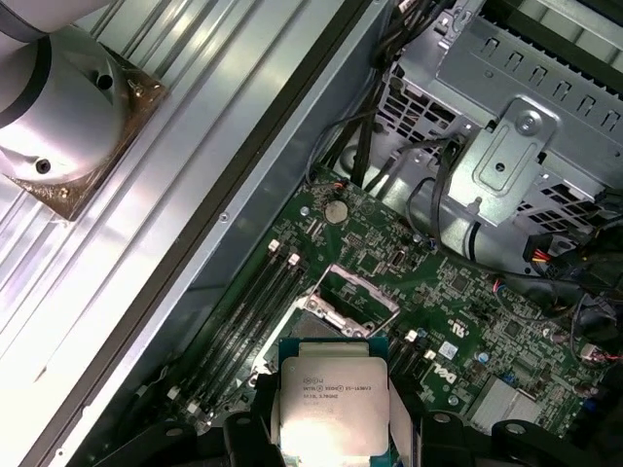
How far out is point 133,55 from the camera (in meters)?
0.371

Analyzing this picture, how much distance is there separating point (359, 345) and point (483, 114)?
190 millimetres

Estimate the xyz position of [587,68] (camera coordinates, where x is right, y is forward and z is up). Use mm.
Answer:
(188, 258, 115)

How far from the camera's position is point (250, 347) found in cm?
32.9

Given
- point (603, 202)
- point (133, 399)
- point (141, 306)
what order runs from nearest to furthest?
point (141, 306) < point (603, 202) < point (133, 399)

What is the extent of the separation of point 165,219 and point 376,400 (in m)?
0.276

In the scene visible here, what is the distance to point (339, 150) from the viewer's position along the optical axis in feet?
1.170

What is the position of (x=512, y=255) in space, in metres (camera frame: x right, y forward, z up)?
(0.181, 0.344, -0.015)

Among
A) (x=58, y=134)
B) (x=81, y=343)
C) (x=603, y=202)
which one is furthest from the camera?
(x=81, y=343)

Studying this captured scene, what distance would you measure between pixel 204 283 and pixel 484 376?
9.58 inches

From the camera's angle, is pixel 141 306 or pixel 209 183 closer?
pixel 141 306

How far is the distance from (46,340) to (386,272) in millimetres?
316

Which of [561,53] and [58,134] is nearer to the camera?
[561,53]

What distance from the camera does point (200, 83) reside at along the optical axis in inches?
14.32

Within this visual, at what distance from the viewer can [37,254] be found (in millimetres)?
356

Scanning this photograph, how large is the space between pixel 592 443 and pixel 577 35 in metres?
0.352

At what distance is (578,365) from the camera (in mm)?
322

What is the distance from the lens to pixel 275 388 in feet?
0.450

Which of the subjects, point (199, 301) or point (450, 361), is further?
point (450, 361)

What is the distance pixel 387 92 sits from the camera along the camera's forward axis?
0.296 meters

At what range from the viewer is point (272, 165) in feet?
0.639

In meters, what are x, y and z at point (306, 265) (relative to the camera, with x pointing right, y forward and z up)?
(-0.005, 0.334, -0.023)

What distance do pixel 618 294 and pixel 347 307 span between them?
193mm
